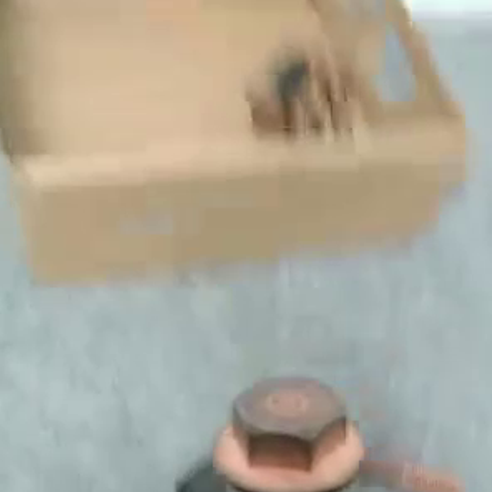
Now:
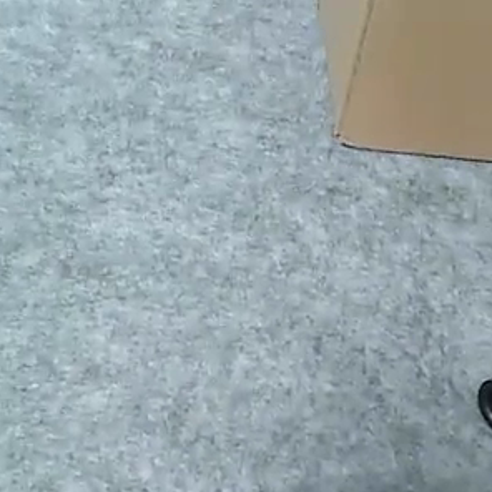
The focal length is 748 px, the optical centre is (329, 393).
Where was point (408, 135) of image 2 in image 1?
[94, 269]
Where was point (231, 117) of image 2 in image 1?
out of view
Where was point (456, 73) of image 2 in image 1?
[113, 229]
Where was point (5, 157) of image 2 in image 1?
out of view
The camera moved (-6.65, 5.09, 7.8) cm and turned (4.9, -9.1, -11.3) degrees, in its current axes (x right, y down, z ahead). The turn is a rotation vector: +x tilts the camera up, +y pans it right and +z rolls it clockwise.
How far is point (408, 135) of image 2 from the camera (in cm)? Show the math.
Match in image 1: (94, 269)
Lens distortion: small
With the camera's turn undone = (94, 269) rotated by (-4.9, 9.1, 11.3) degrees = (242, 307)
Shift in y = 307 - 135 = 172 px
Pixels from centre = 307 - 393 = -86 px
Depth = (focal length × move down - pixels from centre × move ahead) / shift = (748 × 5.09 - (-86) × 7.8) / 172 = (3807.32 - (-670.8)) / 172 = 4478.12 / 172 = 26.0 cm
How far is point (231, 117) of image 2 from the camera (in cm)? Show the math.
Match in image 1: out of view, so can't triangulate
Depth by eye ≈ 25.7 cm
